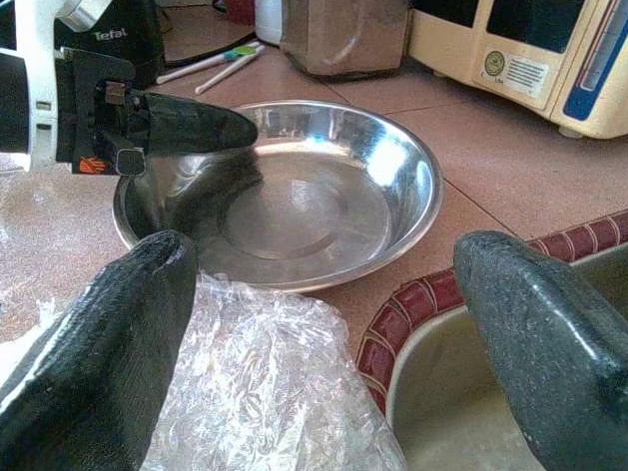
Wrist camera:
I want to know how far the surface at (384, 162) is from the camera. (in mm) Leave out the unit.
=> 251
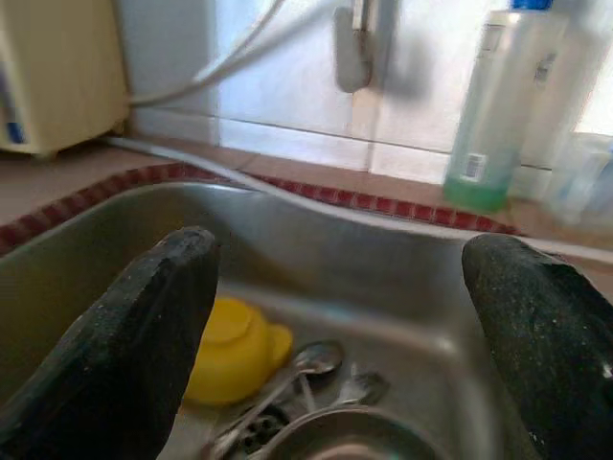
I want to know how far the metal bowl at (345, 441) is from the camera. (in mm) Leave out the unit.
=> 304
